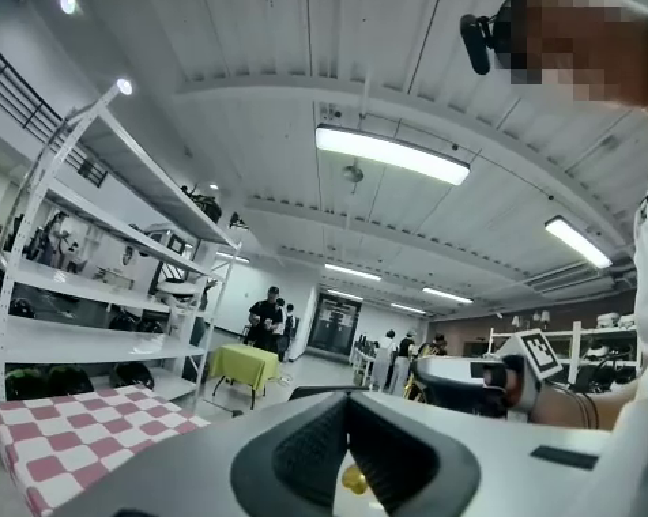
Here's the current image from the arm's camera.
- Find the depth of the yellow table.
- The camera is 2.20 m from the yellow table.
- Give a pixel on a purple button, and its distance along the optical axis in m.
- There isn't a purple button in this view.
